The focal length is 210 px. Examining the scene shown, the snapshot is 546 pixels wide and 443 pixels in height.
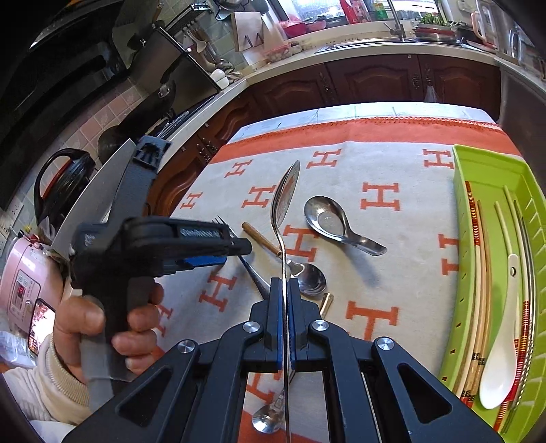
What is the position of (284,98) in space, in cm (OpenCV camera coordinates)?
(0.9, -59.4, 78.6)

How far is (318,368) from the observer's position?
0.067 meters

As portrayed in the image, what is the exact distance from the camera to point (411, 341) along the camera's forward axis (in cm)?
12.8

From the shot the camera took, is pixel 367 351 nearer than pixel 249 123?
Yes

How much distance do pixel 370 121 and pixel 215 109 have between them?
54.0 cm

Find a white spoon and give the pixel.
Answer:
[501, 341]

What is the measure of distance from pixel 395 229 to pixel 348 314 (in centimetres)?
9.9

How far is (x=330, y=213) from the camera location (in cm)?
23.3

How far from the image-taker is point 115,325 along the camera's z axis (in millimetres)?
99

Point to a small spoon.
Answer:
(266, 419)

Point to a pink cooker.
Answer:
[24,293]

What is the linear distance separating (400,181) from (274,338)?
23.6cm

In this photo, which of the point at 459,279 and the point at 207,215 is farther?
the point at 207,215

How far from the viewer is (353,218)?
22.2 centimetres

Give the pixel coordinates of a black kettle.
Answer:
[65,184]

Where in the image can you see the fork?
(222, 220)

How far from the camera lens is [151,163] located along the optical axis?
0.136 m

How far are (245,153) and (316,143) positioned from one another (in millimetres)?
164

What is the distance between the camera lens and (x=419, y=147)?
244 millimetres

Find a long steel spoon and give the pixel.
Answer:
[286, 194]

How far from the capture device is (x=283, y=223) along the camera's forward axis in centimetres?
26.0

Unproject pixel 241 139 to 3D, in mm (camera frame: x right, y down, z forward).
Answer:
(-107, -247, 501)

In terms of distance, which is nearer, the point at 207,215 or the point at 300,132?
the point at 207,215
